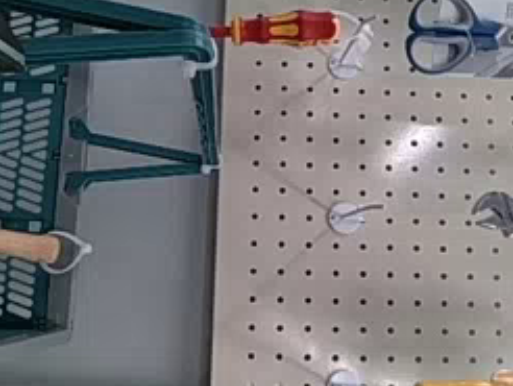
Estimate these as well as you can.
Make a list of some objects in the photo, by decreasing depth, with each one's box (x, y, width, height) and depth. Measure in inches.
- white pegboard hook: [327, 10, 50, 69]; 20.0 in
- white pegboard hook: [327, 202, 57, 34]; 18.9 in
- red yellow screwdriver: [211, 10, 129, 38]; 16.7 in

